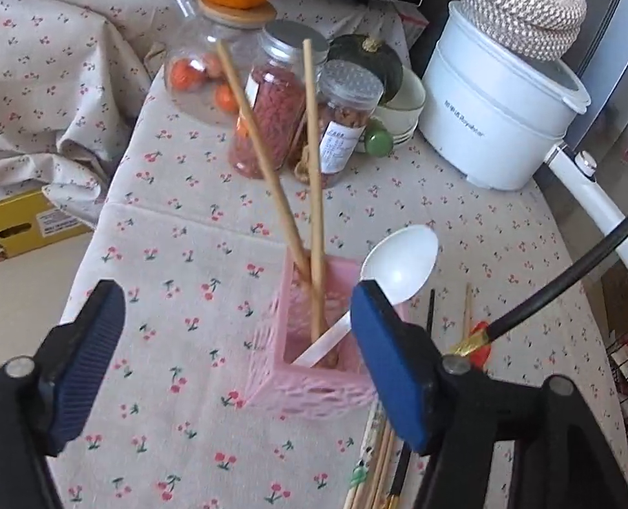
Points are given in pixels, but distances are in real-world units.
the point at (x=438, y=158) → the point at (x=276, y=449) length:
41.9 cm.
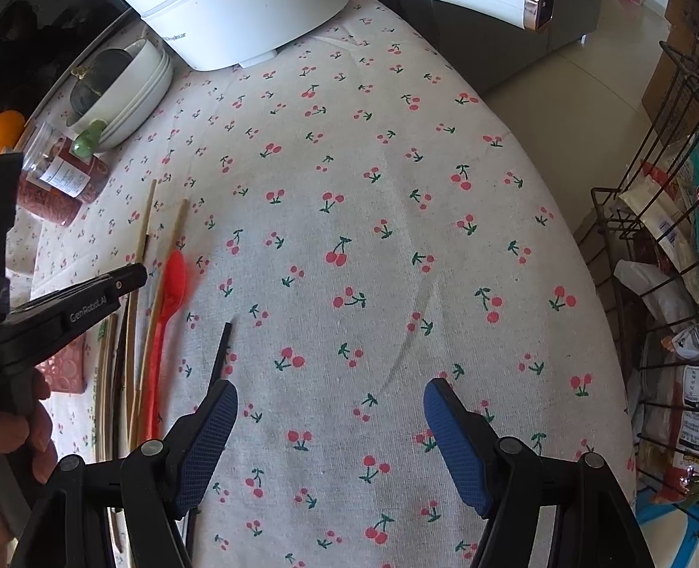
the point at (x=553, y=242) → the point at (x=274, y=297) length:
16.3 cm.
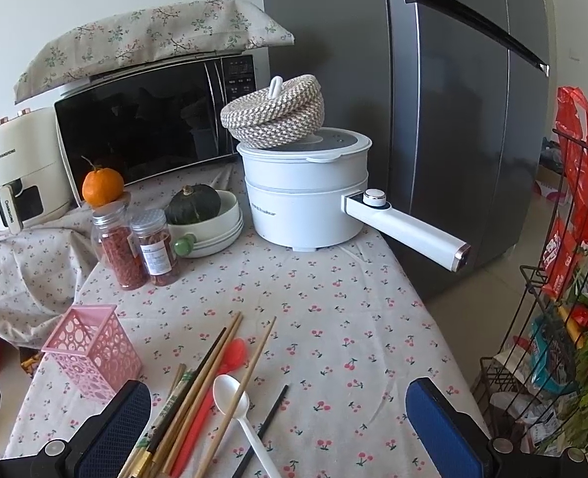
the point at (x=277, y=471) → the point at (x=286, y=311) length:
22.6 cm.
